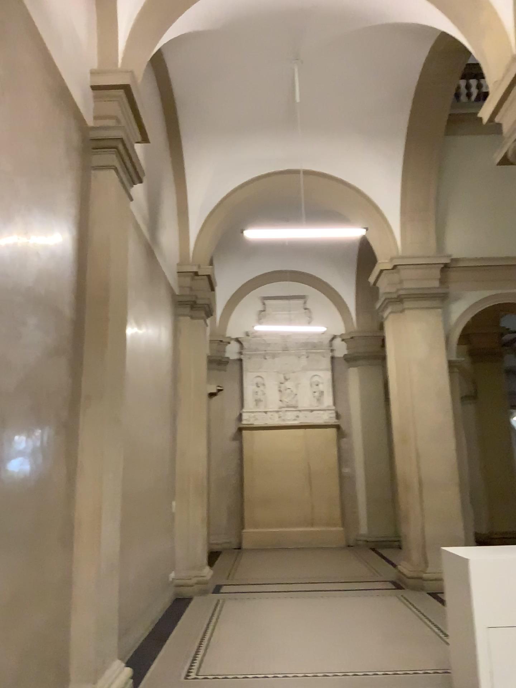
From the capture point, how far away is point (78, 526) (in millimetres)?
3787

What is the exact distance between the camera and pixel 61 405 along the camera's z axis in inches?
144

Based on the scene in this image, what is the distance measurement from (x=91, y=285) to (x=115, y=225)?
0.56 metres

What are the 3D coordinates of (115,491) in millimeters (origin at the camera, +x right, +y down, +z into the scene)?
(-1015, 1060, 4066)

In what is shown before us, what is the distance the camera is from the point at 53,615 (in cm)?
343

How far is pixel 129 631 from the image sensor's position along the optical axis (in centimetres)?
456

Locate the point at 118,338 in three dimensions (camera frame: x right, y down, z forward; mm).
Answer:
(-1051, -26, 4289)

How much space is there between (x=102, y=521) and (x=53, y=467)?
2.28 ft

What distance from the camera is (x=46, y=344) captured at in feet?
11.1

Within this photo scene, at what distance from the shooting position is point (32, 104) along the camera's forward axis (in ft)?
10.8

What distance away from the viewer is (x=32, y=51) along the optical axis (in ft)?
11.0

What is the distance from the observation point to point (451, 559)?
405 cm

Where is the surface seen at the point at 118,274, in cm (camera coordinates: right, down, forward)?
(-107, -52, 437)

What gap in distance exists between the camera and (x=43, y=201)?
11.2 ft

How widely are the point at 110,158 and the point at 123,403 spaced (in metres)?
1.93
